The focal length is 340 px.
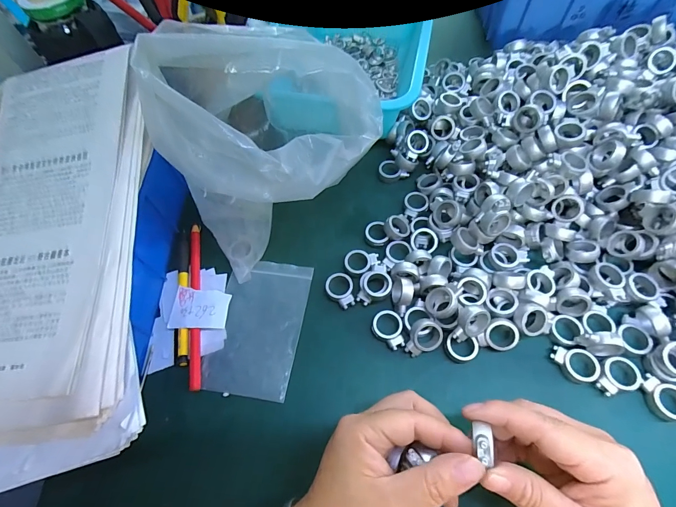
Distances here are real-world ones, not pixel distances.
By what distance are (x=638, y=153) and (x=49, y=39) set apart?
0.533m

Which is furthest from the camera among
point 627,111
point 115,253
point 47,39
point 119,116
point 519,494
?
point 627,111

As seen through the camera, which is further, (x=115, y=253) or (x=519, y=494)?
(x=115, y=253)

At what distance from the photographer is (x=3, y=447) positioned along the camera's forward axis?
19.3 centimetres

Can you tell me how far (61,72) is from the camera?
267 mm

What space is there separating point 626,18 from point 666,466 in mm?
532

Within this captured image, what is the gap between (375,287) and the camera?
1.037 feet

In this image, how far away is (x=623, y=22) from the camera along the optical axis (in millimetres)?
459

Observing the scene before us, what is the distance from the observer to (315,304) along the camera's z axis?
0.317 meters

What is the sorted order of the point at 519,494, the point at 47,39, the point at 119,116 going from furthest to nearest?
the point at 47,39
the point at 119,116
the point at 519,494

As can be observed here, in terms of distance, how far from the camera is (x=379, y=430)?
0.654 feet

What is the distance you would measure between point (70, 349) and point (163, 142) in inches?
5.65

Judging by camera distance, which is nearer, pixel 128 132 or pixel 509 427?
pixel 509 427

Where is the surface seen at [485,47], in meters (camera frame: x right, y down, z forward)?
(0.209, -0.291, 0.481)

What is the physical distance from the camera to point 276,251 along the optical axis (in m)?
0.345

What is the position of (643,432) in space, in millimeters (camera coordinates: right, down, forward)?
(235, 138, 262)

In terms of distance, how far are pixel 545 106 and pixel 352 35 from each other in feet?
0.991

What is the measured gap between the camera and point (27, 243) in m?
0.231

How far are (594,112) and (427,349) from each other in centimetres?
27.7

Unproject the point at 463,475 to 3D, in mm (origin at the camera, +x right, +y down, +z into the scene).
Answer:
(67, 119, 183)

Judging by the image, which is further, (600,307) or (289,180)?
(600,307)

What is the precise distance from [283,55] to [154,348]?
0.894 ft

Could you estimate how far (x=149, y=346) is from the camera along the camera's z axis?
30.5 cm
